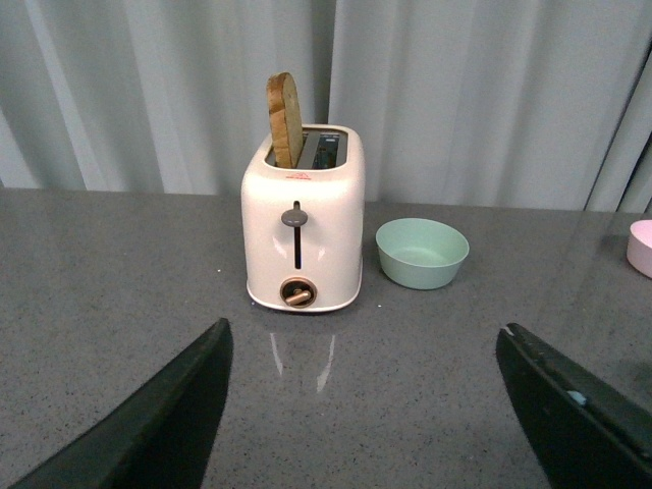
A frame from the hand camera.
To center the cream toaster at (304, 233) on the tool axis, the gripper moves 1 inch to the left and 5 inches down.
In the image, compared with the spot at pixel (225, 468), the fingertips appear higher.
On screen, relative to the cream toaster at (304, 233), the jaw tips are lower.
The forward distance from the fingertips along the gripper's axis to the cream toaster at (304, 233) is 11 inches.
